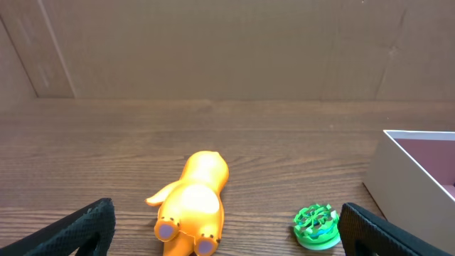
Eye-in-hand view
Measure how far the orange toy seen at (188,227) sits above or below the gripper's centerline in the wrist view. Answer in centimeters. Round it.
11 cm down
Lateral offset direction of the orange toy relative to the TCP: left or right?
left
